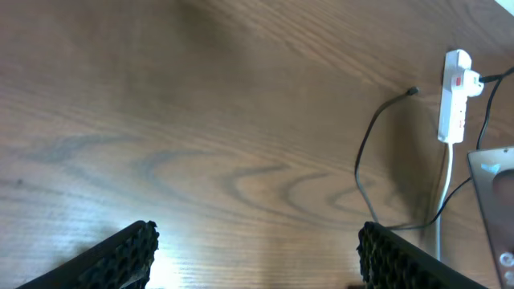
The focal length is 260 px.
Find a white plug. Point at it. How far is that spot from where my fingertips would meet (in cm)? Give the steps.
Where the fingertips would meet: at (256, 237), depth ~ 9.5 cm
White plug: at (463, 85), depth ~ 53.5 cm
Forward = object depth - fingertip depth = 53.5 - 9.5 = 44.0 cm
Right of the fingertips ~ 42.3 cm
Down from the fingertips ~ -15.7 cm
Distance = sqrt(forward**2 + right**2 + down**2) = sqrt(44.0**2 + 42.3**2 + (-15.7)**2) = 63.0 cm
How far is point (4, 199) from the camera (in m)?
0.269
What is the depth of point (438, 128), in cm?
57.4
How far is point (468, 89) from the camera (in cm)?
54.1
